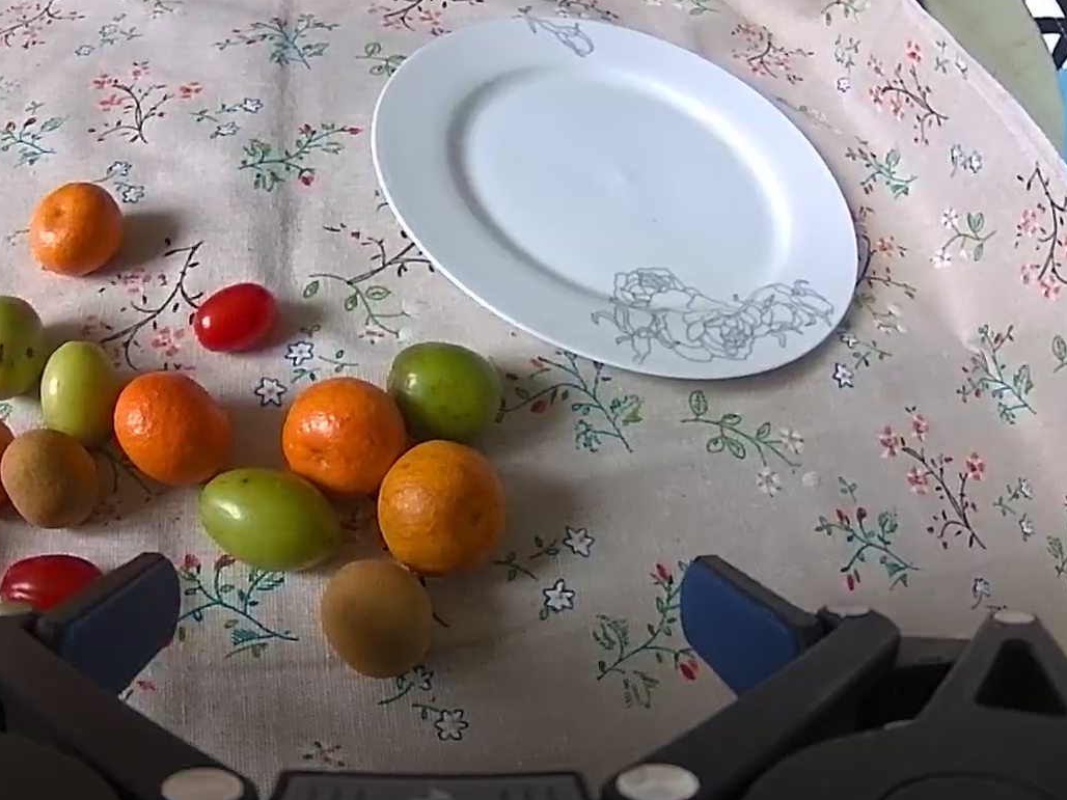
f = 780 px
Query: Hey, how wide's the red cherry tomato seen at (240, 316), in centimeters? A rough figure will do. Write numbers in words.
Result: three centimetres
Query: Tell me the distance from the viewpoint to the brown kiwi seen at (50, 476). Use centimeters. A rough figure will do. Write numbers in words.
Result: nineteen centimetres
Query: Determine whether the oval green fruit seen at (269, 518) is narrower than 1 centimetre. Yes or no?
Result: no
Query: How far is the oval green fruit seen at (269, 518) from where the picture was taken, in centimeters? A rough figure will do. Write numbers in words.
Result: nineteen centimetres
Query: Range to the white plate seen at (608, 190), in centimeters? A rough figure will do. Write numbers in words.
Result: thirty centimetres
